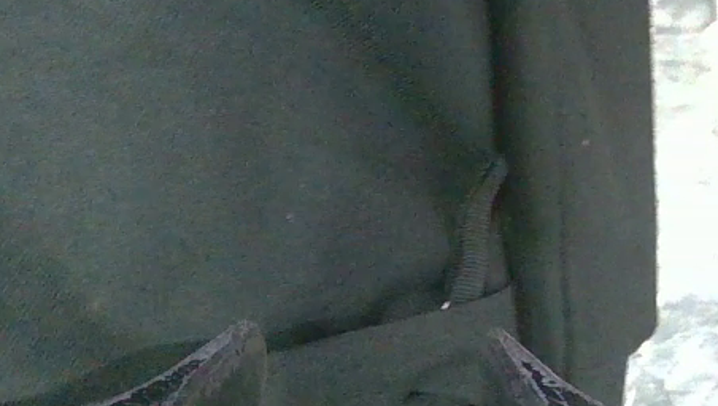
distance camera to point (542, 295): 19.2 cm.
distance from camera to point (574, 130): 18.7 cm.
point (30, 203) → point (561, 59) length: 13.7 cm.
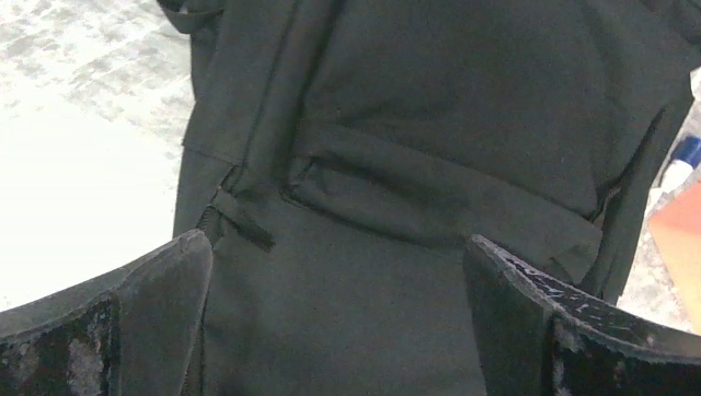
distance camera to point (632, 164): 32.7 cm.
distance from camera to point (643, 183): 33.2 cm.
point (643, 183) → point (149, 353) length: 34.2 cm.
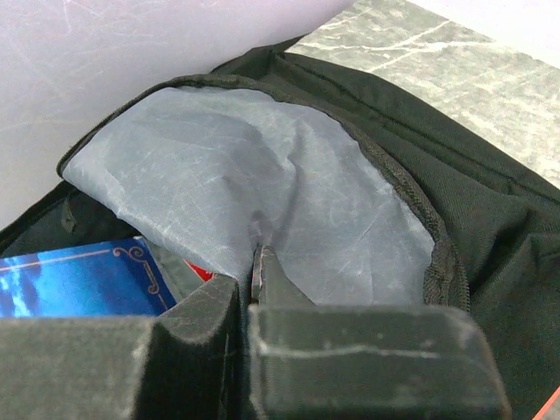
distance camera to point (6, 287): 16.9 cm.
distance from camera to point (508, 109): 36.3 cm.
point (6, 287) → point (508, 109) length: 41.5 cm.
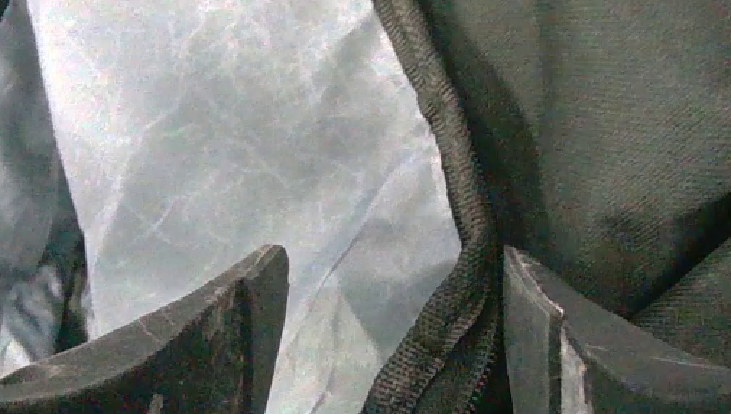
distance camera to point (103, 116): 20.4 cm.
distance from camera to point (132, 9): 19.6 cm.
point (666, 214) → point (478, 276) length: 4.2 cm.
